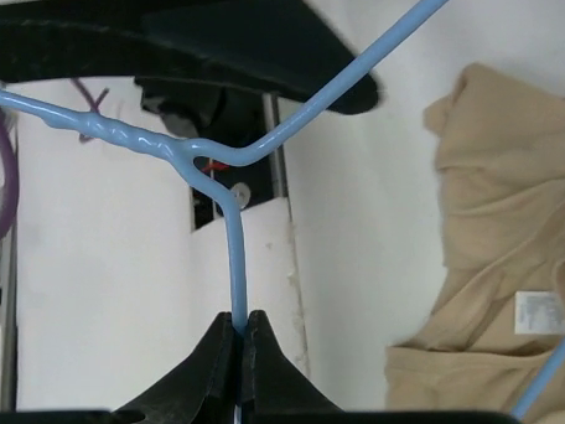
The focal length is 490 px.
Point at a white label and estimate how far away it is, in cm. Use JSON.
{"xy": [540, 315], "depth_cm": 33.7}
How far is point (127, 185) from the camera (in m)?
0.66
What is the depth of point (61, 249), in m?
0.71
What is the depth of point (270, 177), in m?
0.52
